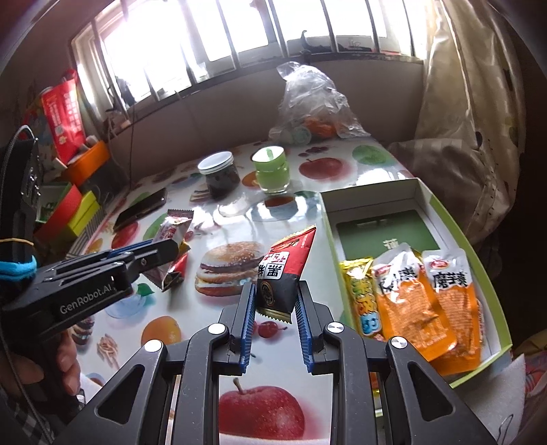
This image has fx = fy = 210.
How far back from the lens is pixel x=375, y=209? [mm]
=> Pixel x=375, y=209 sits about 256 mm away.
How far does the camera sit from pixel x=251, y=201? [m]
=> Close to 0.342 m.
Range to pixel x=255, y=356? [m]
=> 0.169 m from the camera.
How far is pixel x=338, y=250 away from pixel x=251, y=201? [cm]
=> approx 17.3 cm
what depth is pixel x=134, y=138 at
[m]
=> It's about 0.543 m away.
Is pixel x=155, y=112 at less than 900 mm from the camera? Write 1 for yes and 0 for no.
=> 1
